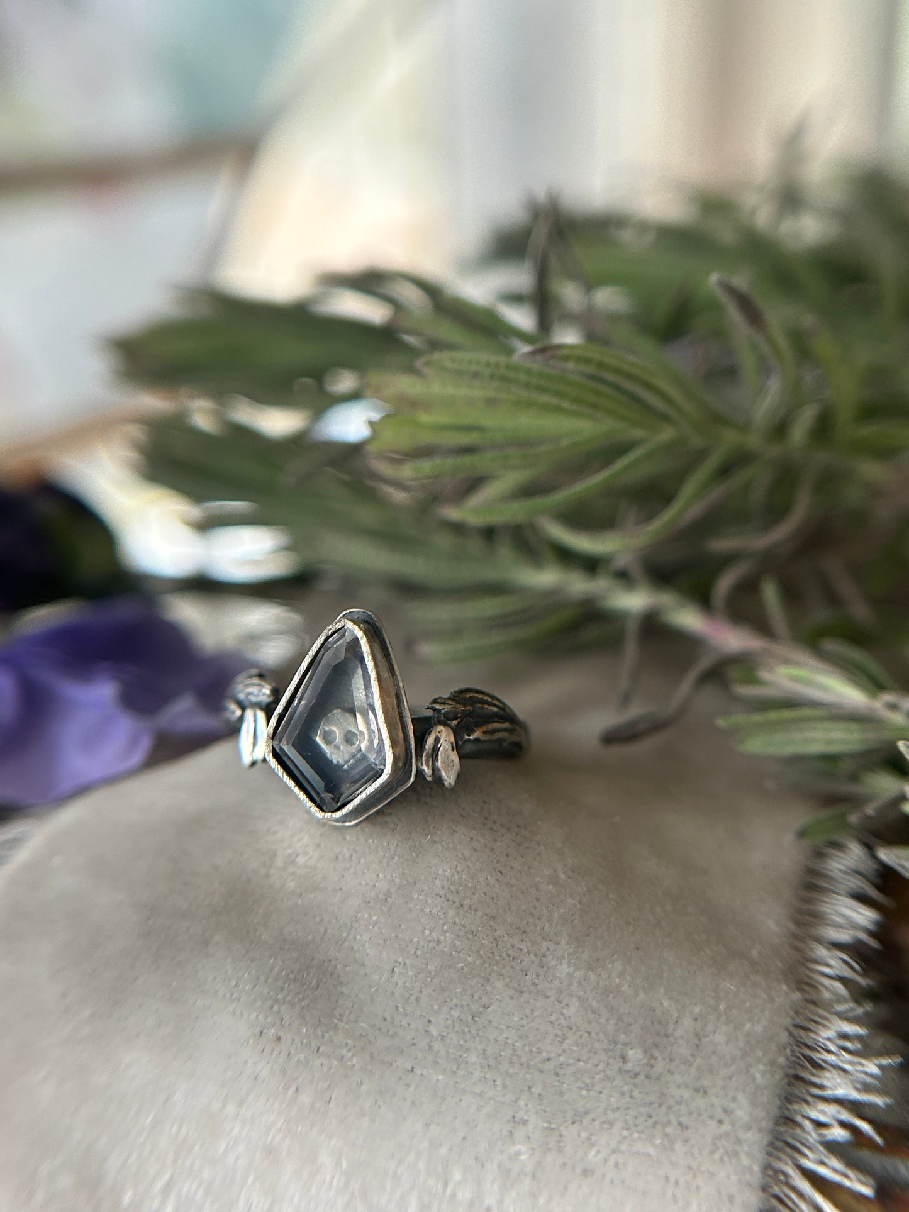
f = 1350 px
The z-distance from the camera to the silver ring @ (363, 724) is 98mm.
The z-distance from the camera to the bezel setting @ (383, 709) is 95mm.
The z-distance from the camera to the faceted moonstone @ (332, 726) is 99mm.
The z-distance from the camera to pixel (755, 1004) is 92mm.
